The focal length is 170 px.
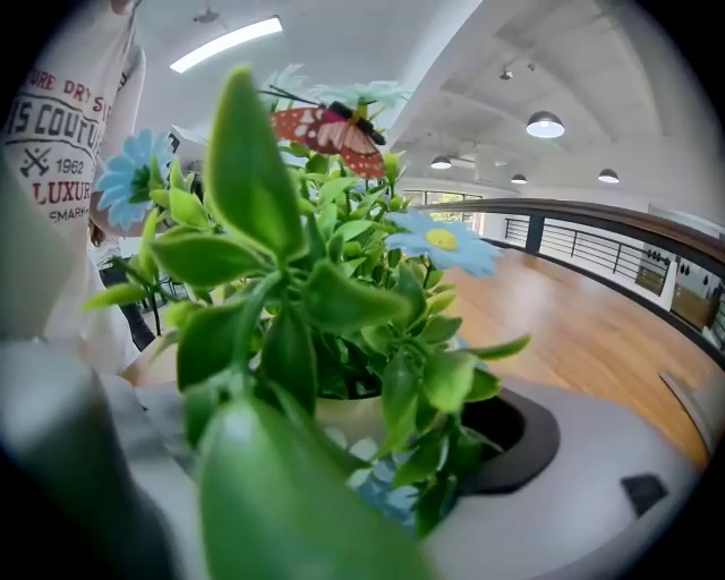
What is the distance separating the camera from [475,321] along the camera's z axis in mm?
202

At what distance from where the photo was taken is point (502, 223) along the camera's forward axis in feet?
17.568

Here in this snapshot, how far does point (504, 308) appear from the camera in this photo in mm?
215

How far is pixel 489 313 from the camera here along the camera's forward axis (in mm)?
211

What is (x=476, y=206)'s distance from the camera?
87.9 cm

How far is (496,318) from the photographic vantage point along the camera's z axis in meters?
0.197

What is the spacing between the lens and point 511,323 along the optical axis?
0.183 m
